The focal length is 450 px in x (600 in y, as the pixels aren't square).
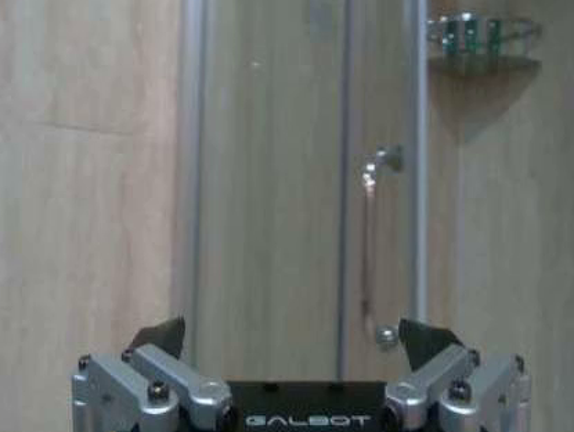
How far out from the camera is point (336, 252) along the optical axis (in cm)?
48.5

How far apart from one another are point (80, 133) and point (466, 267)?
1.000m

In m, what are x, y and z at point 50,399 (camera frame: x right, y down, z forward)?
(-0.350, 0.203, 0.658)

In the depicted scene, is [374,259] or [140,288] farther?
[140,288]

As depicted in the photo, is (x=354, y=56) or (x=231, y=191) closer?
(x=354, y=56)

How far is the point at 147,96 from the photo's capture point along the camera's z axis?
2.383ft

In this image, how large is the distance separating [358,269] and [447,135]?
2.917ft

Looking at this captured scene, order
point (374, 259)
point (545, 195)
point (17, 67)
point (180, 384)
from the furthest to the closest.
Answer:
1. point (545, 195)
2. point (17, 67)
3. point (374, 259)
4. point (180, 384)

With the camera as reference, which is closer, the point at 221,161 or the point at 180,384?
the point at 180,384

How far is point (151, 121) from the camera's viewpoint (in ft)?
2.401

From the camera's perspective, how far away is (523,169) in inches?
44.39

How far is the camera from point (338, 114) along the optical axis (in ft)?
1.605

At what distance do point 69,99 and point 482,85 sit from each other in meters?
1.025

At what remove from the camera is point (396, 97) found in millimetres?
455

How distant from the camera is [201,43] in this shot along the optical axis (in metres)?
0.746

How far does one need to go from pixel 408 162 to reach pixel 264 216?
8.68 inches

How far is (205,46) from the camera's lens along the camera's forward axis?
0.746m

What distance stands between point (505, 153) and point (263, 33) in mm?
801

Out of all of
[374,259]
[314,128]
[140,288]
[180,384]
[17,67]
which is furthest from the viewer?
[140,288]

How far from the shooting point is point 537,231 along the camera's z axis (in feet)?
3.597

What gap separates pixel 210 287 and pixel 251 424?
60.6 cm

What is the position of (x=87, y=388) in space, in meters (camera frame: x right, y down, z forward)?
(-0.064, 0.041, 0.143)

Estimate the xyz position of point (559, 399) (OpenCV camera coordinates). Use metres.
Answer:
(0.611, 0.307, 1.044)
